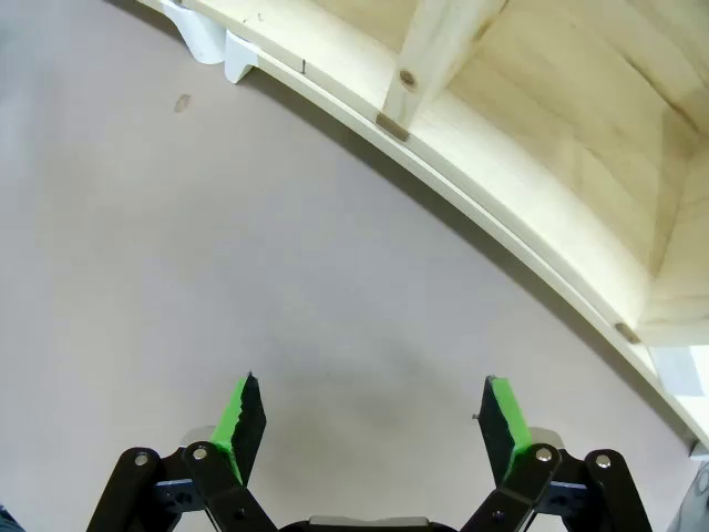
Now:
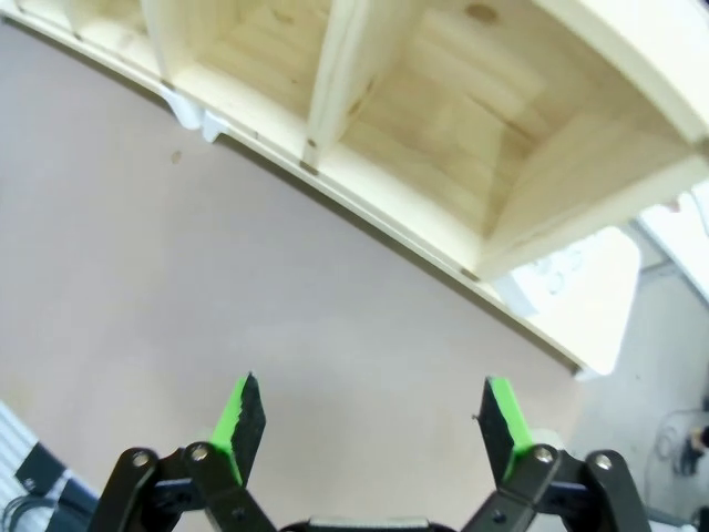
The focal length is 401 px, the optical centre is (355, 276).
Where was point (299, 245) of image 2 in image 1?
[362, 253]
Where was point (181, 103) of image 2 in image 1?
[191, 22]
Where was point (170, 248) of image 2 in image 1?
[156, 243]
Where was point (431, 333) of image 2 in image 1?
[544, 402]
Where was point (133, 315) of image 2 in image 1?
[98, 341]
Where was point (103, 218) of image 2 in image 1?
[70, 191]
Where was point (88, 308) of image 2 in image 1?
[41, 322]
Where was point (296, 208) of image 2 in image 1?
[361, 193]
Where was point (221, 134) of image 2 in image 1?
[250, 69]
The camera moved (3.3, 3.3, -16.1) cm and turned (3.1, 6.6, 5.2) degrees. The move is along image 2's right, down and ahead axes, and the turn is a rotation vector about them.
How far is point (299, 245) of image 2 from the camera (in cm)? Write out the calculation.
In image 1: (362, 253)
Lens distortion: small
Without the rotation = (362, 253) rotated by (-3.1, -6.6, -5.2) degrees = (315, 276)
Parallax in y = 276 - 245 = 31 px
Pixels from centre = 276 - 276 = 0 px
Depth = (focal length · move down - pixels from centre · move ahead) / parallax = (401 · 3.3 - 0 · (-16.1)) / 31 = (1323.3 - 0) / 31 = 1323.3 / 31 = 42.7 cm
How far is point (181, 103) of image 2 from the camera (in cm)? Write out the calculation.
In image 1: (191, 22)
Lens distortion: too large to triangulate
Estimated depth ≈ 38.7 cm
